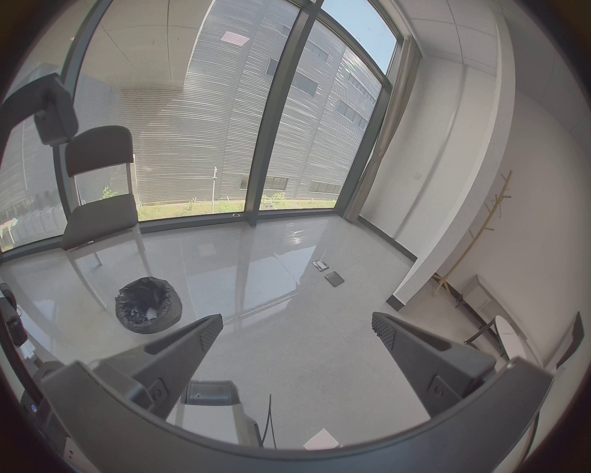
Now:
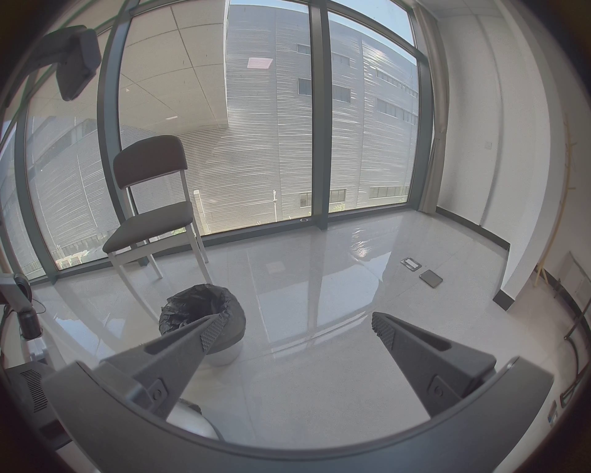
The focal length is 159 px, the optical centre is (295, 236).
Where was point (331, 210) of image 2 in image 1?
[264, 204]
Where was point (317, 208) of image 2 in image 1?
[249, 203]
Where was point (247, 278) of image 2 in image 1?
[181, 268]
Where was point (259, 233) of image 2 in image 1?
[193, 223]
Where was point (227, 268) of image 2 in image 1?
[162, 257]
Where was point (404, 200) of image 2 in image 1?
[333, 205]
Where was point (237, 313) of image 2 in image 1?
[176, 301]
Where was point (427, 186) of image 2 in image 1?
[354, 198]
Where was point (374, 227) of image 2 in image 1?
[298, 228]
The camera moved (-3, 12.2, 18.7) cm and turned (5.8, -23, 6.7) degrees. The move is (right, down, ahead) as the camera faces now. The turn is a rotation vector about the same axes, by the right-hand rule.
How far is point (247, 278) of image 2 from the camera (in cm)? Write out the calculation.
Same point in image 1: (181, 268)
Lens distortion: too large to triangulate
Estimated depth: about 86.0 cm
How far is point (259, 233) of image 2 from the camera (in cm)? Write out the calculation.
Same point in image 1: (193, 223)
Lens distortion: too large to triangulate
Estimated depth: about 126.0 cm
